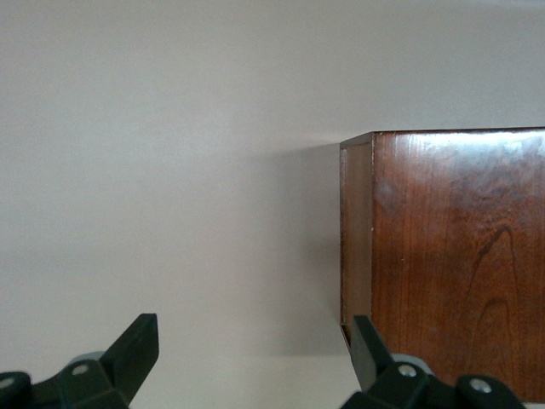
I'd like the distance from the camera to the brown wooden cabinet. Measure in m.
0.390
